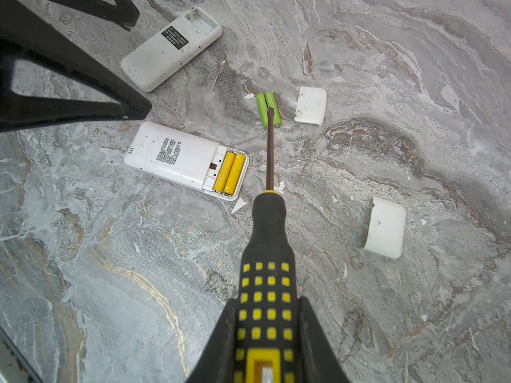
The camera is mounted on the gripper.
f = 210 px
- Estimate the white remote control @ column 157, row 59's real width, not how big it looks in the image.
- 54 mm
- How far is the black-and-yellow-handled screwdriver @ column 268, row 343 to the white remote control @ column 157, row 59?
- 310 mm
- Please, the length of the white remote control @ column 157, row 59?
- 133 mm
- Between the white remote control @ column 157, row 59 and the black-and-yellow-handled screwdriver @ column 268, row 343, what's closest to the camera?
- the black-and-yellow-handled screwdriver
